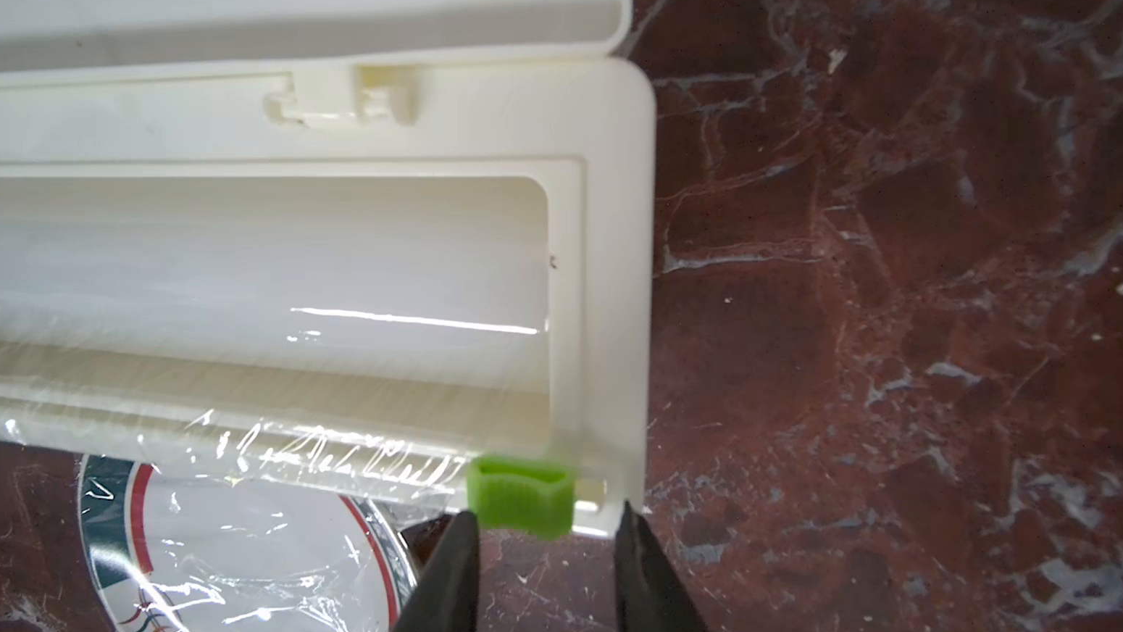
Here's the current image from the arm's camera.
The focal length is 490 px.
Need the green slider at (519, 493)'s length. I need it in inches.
0.9 inches.

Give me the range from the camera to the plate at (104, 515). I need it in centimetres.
23.7 centimetres.

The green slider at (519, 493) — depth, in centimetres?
9.8 centimetres.

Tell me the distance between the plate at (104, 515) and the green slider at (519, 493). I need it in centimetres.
26.1 centimetres.

